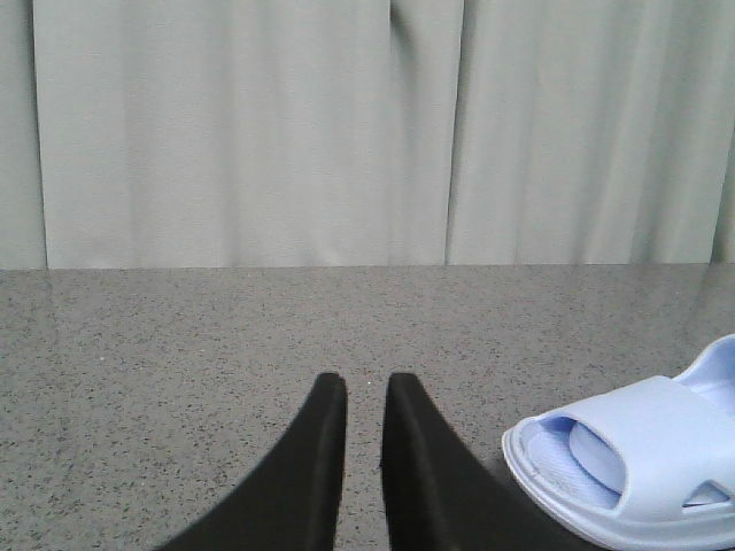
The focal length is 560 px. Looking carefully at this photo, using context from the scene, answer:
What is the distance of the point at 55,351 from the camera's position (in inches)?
16.99

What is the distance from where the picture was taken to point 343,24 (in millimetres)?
559

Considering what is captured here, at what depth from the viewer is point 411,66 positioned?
0.596m

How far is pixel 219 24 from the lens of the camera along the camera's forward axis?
542 millimetres

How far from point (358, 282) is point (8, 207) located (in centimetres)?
34.2

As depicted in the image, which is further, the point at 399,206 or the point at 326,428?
the point at 399,206

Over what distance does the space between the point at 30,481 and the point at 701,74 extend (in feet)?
2.535

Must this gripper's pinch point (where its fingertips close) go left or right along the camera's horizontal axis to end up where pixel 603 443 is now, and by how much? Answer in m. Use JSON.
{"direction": "right", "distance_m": 0.130}

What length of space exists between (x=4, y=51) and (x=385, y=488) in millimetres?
538

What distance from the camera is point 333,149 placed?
23.66 inches

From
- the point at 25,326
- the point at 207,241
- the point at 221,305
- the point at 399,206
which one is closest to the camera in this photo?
the point at 25,326

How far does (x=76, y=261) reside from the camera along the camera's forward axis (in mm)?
574

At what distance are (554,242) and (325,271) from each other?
1.001 ft

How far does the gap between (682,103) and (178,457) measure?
692 millimetres

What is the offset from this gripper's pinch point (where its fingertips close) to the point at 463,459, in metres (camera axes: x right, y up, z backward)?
(0.014, 0.003, 0.035)

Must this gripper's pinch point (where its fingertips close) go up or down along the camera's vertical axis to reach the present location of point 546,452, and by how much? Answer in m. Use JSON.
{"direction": "down", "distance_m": 0.079}

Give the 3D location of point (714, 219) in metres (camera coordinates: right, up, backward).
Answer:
(0.460, 0.044, -0.758)

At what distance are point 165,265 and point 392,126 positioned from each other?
0.930ft

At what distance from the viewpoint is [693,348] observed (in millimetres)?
515

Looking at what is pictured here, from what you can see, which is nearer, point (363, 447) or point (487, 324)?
point (363, 447)

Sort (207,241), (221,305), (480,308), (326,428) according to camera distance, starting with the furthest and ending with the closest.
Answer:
(207,241) > (480,308) > (221,305) > (326,428)

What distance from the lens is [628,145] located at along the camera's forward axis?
2.221ft

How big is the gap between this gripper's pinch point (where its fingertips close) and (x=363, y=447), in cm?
25.1

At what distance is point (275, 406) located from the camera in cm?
38.5

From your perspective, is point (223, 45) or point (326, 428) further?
point (223, 45)

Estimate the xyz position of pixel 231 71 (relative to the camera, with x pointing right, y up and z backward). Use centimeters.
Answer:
(-13.5, 17.9, -56.2)

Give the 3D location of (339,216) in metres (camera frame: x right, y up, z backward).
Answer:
(-0.032, 0.040, -0.625)
